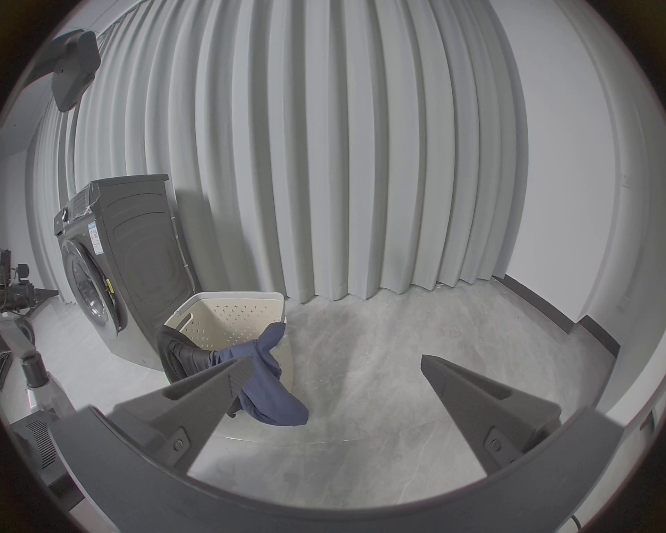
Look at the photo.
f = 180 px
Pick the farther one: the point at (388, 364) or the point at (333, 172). point at (333, 172)
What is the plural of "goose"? Geese
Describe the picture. A gripper faces a cream basket with dark clothing hanging over its edge, beside a dark grey front-loading washing machine and a long pale curtain.
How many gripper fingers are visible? Two
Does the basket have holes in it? Yes, the basket has small holes in its side.
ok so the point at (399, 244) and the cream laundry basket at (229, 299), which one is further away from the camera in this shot point at (399, 244)
